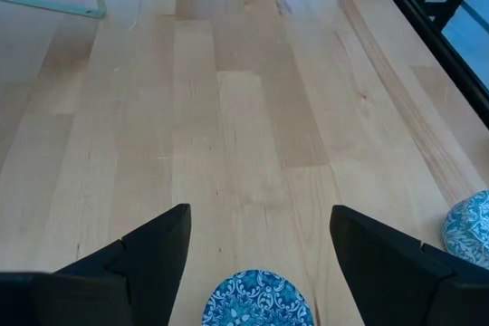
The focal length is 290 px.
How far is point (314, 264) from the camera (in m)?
0.220
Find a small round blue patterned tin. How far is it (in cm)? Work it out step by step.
Position in the image: (254, 299)
Opposite edges: (210, 297), (302, 297)
Size in the image = 302 − 210 = 92 px
Actual size ≈ 5.3 cm
Distance = focal length × actual size / size in the image = 290 × 5.3 / 92 = 16.7 cm
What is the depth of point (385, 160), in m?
0.279
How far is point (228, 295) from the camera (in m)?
0.168
